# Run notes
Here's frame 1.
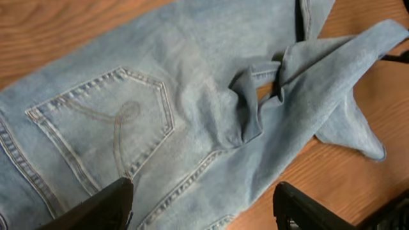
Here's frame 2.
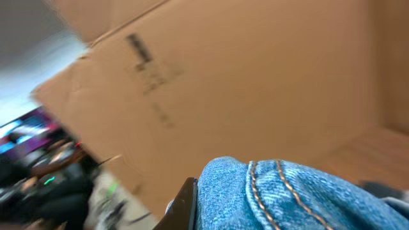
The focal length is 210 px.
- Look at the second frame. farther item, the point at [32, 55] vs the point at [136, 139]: The point at [32, 55]
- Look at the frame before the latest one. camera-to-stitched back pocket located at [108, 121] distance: 0.27 m
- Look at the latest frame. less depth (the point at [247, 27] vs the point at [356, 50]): The point at [247, 27]
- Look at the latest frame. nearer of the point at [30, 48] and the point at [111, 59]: The point at [111, 59]
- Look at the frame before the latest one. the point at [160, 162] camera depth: 0.29 m
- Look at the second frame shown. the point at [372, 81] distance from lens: 0.62 m
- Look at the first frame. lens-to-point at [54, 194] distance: 0.24 m
